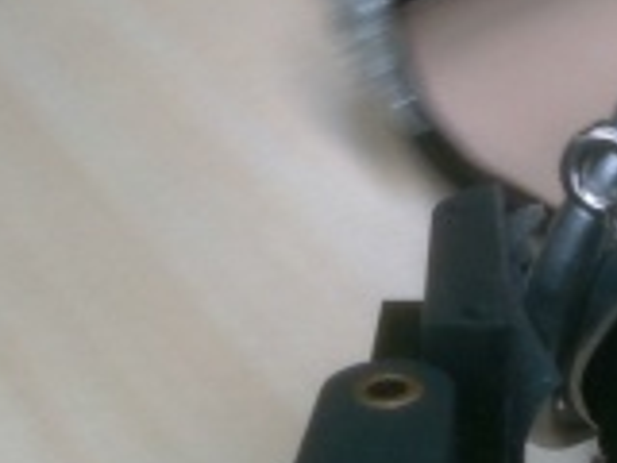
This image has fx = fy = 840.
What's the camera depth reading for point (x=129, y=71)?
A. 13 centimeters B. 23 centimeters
B. 23 centimeters
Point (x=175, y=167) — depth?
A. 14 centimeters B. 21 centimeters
B. 21 centimeters
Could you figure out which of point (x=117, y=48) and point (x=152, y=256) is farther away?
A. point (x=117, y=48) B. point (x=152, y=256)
A. point (x=117, y=48)
